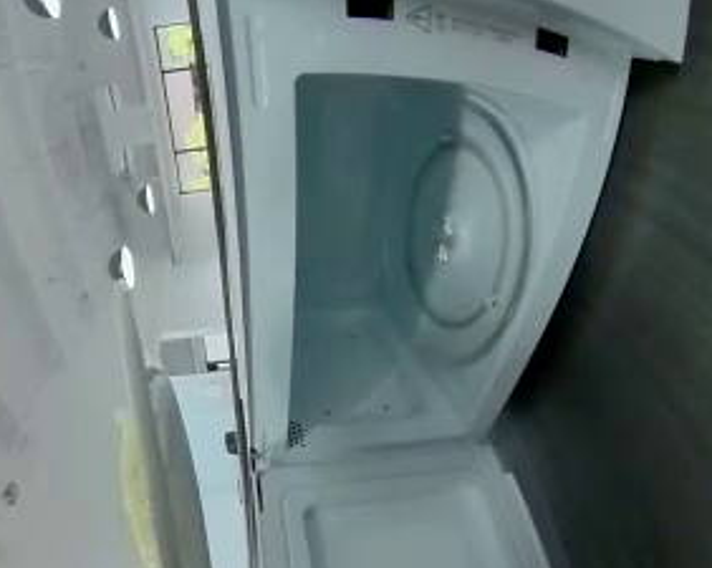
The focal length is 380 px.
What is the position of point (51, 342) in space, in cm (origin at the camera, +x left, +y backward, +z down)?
(397.6, -402.0, 52.9)

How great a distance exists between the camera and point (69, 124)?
16.809 feet

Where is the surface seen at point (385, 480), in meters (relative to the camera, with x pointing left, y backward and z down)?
(-0.034, -0.311, 0.164)

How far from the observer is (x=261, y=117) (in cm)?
17.8

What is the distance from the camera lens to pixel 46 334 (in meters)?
3.94

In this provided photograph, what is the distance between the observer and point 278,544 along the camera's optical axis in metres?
0.24

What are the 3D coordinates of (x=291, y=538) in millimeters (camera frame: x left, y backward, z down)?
(38, -246, 190)

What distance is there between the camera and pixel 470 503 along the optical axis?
0.31 metres

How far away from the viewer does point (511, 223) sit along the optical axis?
0.32 meters

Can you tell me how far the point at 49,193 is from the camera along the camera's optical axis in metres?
4.45

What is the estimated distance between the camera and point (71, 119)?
204.25 inches

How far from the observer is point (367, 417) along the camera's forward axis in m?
0.36
